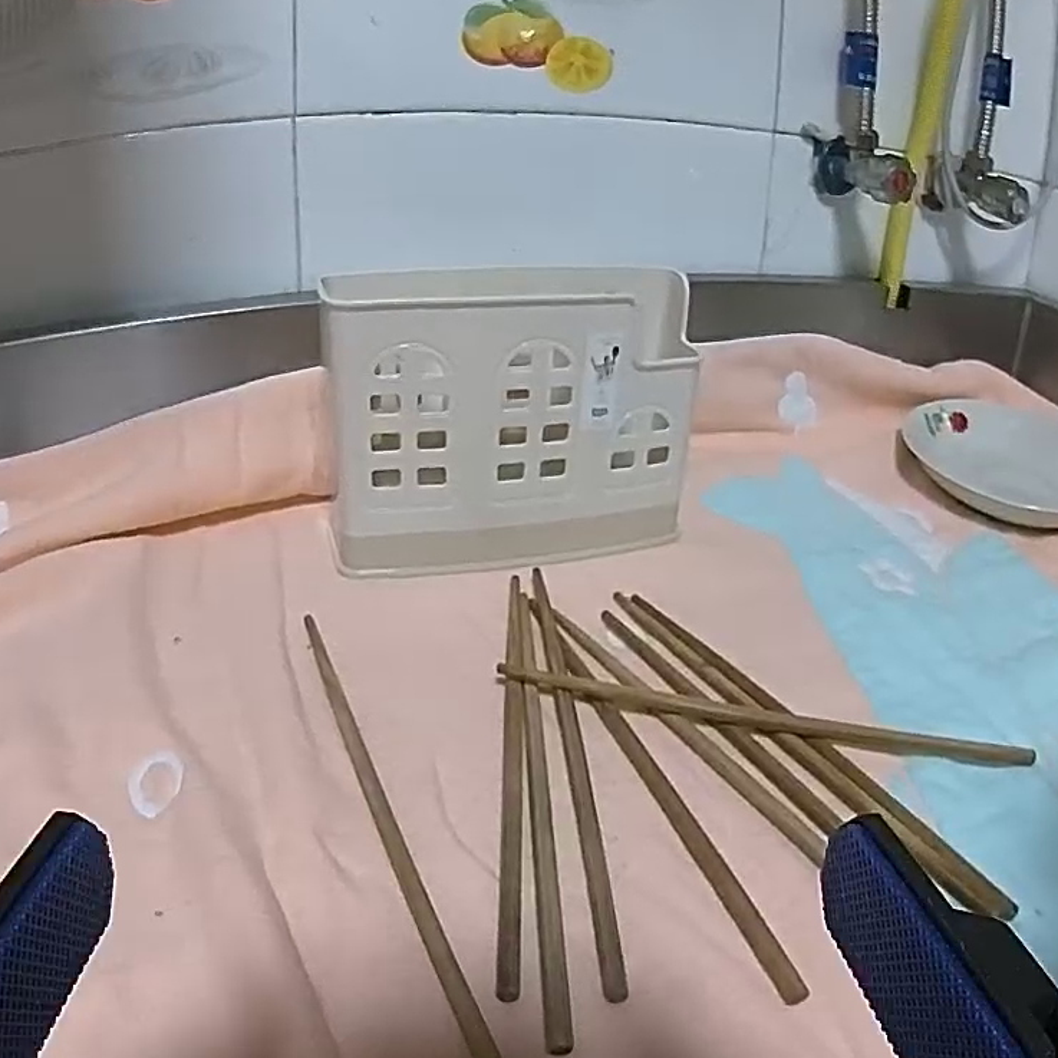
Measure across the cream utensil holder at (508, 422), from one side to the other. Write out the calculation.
Physical size ≈ 16.1 cm
Edges: (505, 268), (518, 563)
Size in the image = √((518 − 505)² + (563 − 268)²) = 295 px
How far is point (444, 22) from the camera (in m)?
0.445
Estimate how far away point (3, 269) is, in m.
0.442
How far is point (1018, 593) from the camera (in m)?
0.454
